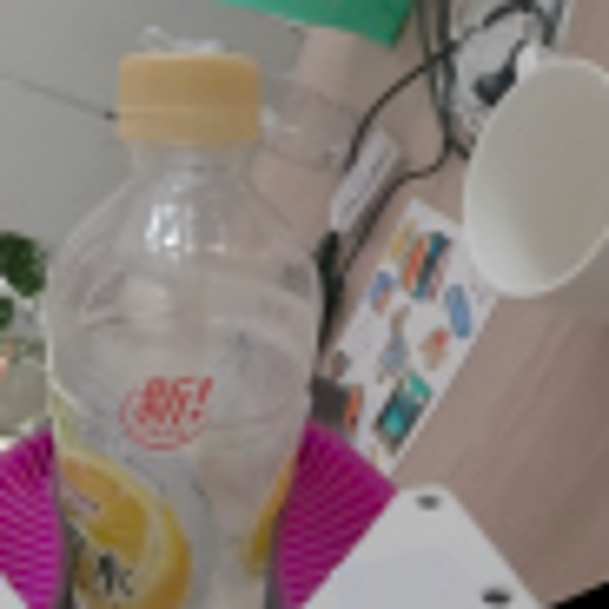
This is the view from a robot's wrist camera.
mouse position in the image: not in this picture
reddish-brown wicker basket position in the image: no reddish-brown wicker basket in view
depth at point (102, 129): 106.4 inches
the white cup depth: 9.2 inches
